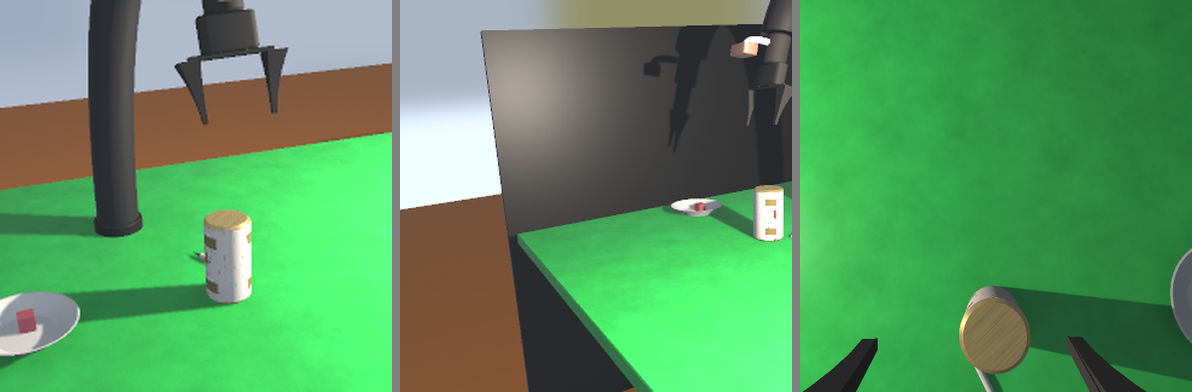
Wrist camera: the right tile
**Question:** To line the hand up with the pen near (985, 381), how far left or right, and how far up or down?
**Answer:** right 0.015 metres; down 0.183 metres

**Question:** Does the can near (994, 331) appear on the right-hand side relative to the gripper?
**Answer:** yes

**Question:** tcp to the pen near (985, 381) along the approach axis, how far
**Answer:** 0.219 metres

**Question:** Estimate how much forward motion is left before the fingertips draw level with the can near (994, 331).
**Answer:** 0.134 metres

